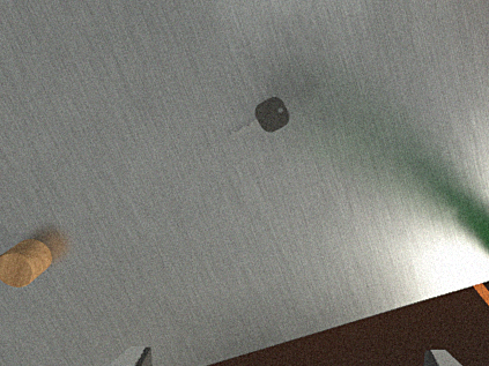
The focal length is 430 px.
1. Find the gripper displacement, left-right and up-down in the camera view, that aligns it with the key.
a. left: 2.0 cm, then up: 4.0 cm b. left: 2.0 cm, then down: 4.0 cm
a
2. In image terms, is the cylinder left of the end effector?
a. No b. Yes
b
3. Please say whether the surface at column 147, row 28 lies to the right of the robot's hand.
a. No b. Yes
a
